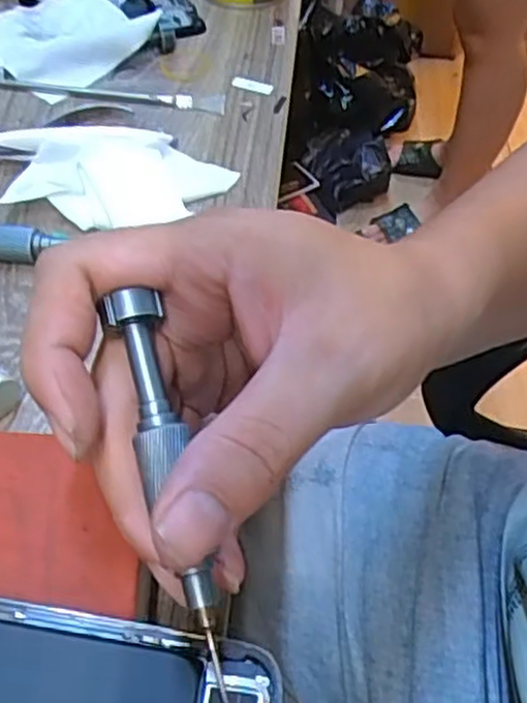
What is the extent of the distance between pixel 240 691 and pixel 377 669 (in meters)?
0.249

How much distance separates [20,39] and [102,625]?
15.05 inches

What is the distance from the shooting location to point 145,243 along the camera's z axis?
0.198m

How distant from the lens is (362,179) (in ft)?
4.883

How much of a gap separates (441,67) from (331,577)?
1642mm

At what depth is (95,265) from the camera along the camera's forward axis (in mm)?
194

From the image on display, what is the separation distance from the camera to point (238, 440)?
18.1 centimetres

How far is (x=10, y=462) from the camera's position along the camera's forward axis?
23.3 cm

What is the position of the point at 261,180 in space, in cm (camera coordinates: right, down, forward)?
(-0.1, -8.8, 38.7)

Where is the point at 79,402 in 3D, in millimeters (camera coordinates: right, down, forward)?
(-46, 13, 186)

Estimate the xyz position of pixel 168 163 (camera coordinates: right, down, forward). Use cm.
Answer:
(-4.9, -9.6, 38.2)

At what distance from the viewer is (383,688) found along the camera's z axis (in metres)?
0.409

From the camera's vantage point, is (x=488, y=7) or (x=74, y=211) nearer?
(x=74, y=211)

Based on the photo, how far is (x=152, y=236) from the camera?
20.1 centimetres

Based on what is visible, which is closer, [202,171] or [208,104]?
[202,171]

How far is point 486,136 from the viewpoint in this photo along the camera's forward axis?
50.73 inches

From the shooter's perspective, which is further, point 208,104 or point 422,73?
point 422,73

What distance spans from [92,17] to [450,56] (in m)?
1.595

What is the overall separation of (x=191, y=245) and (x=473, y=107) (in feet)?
3.934

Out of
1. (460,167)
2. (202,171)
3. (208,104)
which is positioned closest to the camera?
(202,171)

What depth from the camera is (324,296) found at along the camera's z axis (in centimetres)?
20.9

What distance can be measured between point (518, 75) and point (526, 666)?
108.7 centimetres

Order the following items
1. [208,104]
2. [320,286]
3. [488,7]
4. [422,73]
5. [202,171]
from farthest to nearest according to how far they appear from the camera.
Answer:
[422,73] > [488,7] > [208,104] > [202,171] > [320,286]
